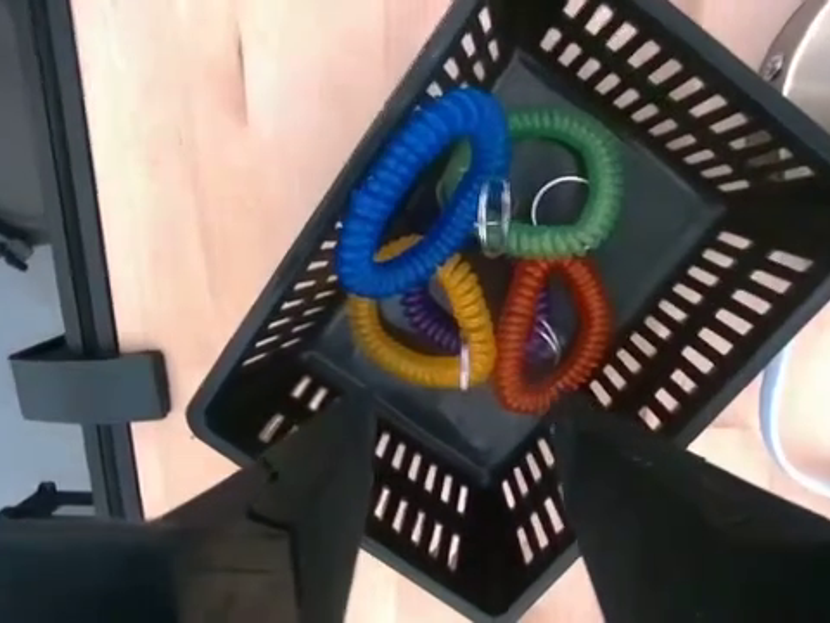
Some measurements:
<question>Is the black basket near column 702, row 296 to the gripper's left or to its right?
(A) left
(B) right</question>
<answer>B</answer>
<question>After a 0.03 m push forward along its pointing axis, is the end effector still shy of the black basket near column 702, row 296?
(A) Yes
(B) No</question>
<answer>A</answer>
